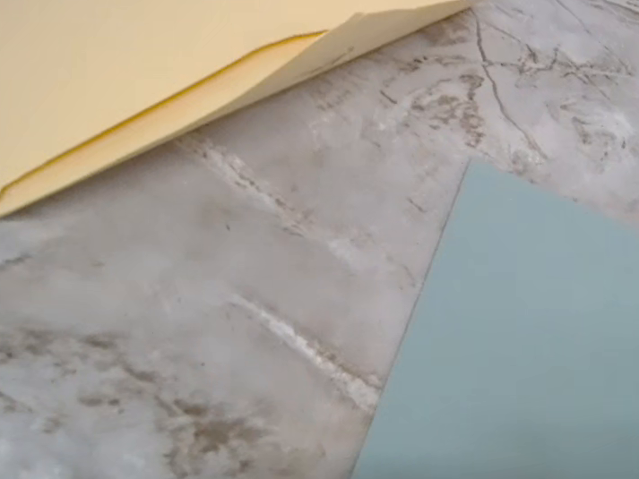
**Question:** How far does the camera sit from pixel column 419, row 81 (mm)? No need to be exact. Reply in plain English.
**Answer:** 262 mm from the camera.

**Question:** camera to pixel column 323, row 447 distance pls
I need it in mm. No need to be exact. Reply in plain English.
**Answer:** 167 mm, roughly.

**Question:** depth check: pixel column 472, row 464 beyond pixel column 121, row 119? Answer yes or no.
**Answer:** no

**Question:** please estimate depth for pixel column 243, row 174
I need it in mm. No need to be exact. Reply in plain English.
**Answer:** The depth is 224 mm.

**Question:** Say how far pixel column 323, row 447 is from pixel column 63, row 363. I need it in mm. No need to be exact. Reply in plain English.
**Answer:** Roughly 71 mm in a straight line.

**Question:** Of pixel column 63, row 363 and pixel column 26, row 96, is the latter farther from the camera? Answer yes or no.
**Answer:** yes

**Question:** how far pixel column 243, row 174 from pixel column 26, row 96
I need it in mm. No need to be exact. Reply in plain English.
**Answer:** 72 mm or so.

